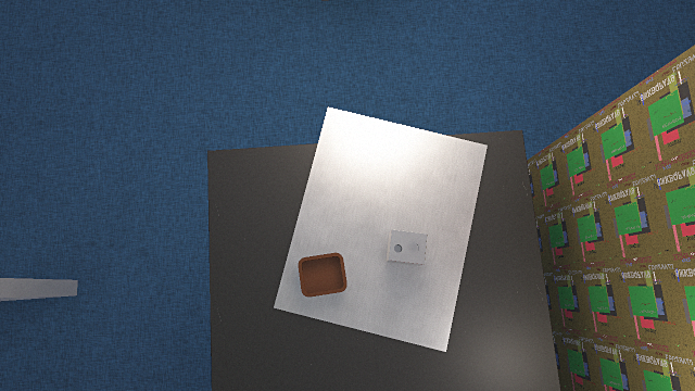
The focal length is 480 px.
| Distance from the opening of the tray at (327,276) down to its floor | 0.5 in |
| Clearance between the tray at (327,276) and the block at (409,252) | 4.1 in |
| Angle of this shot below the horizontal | 79° |
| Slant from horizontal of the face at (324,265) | 0° |
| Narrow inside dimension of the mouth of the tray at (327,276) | 3.2 in |
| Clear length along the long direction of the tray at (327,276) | 3.8 in |
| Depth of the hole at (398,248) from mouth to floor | 0.6 in |
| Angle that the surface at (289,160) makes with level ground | 0° |
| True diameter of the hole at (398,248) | 0.8 in |
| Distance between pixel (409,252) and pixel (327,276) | 8.5 in |
